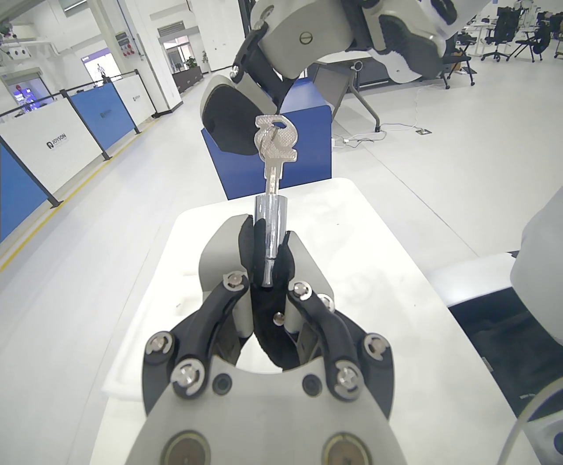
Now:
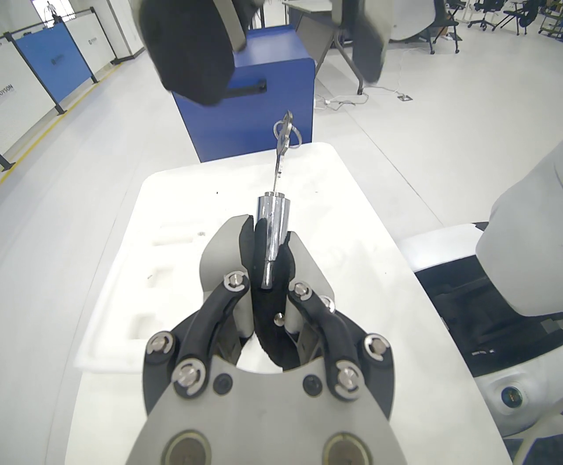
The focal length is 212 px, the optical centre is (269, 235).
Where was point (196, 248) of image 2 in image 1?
hidden
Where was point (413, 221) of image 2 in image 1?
[445, 252]
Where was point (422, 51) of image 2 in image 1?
[437, 87]
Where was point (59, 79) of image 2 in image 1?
[106, 130]
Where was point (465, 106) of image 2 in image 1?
[487, 135]
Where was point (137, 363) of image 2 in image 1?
hidden
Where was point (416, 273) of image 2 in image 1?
[450, 307]
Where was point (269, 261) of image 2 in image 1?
moved
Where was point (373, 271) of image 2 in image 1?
[401, 303]
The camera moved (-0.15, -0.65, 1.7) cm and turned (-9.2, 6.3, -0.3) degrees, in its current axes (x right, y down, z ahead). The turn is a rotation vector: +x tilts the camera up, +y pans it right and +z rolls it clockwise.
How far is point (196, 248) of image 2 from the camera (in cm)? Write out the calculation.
Match in image 1: hidden, so can't triangulate
Depth by eye ≈ 42.3 cm
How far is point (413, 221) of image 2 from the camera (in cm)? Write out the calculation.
Match in image 1: (445, 252)
Lens distortion: too large to triangulate
Depth by eye ≈ 117.0 cm
